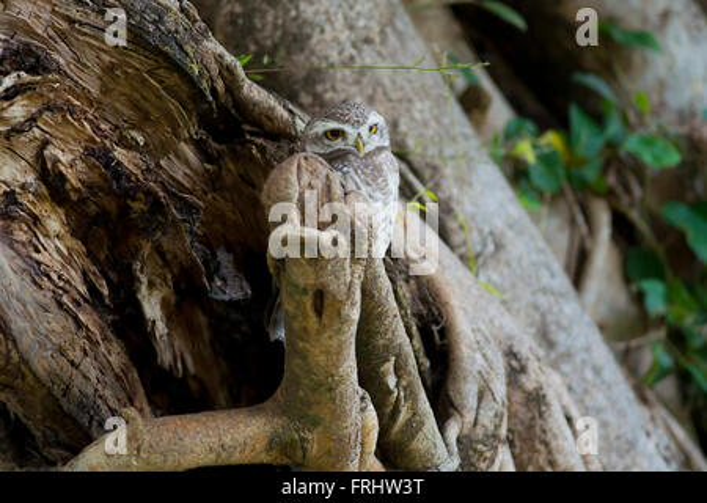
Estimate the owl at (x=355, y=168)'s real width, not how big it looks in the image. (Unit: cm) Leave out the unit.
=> 7.4
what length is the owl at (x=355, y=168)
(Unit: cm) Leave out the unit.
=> 18.3
